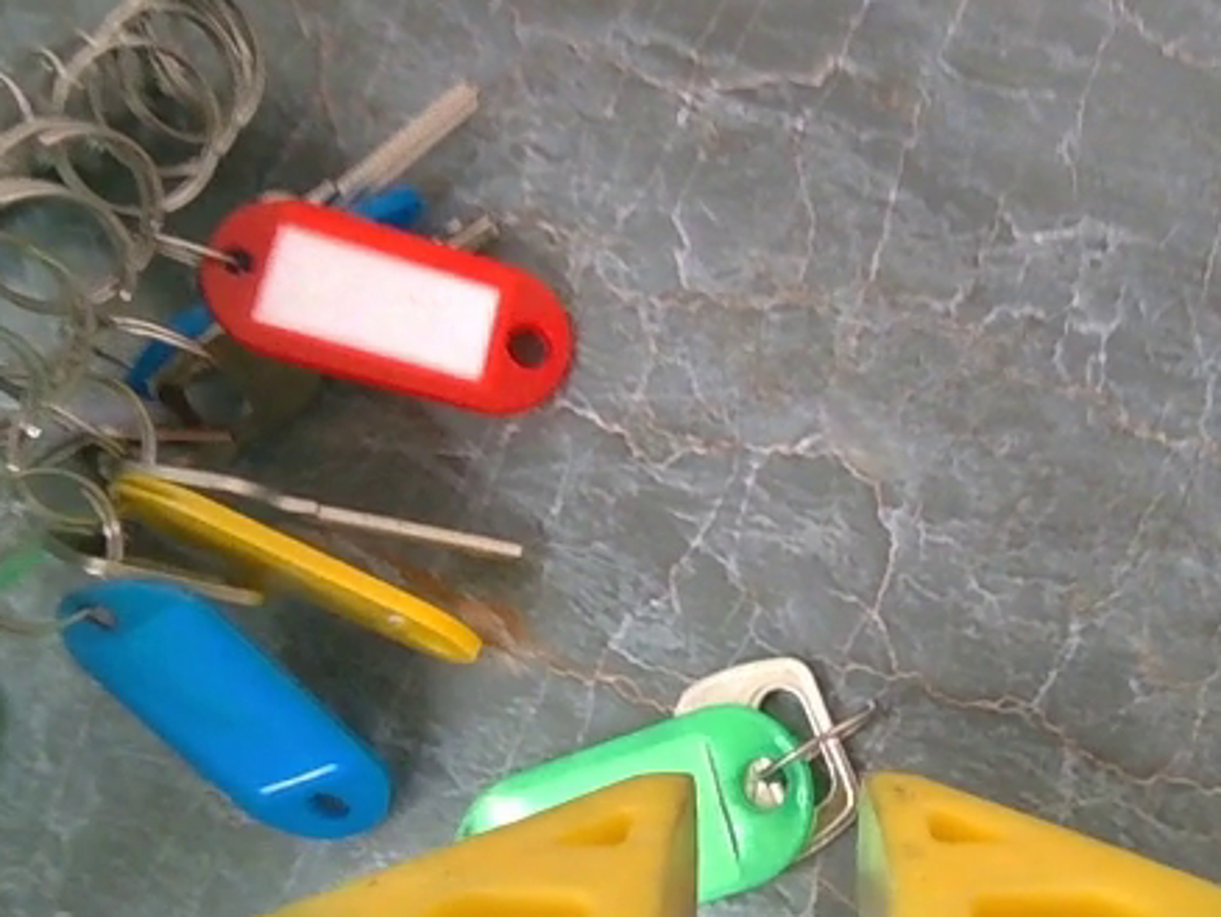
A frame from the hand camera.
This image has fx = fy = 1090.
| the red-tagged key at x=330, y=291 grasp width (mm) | 21 |
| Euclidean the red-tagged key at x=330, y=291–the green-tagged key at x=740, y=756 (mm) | 82 |
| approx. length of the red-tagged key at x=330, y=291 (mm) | 47 |
